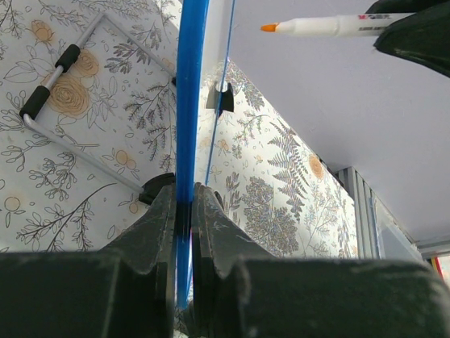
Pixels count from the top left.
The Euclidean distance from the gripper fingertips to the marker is 10.5 centimetres.
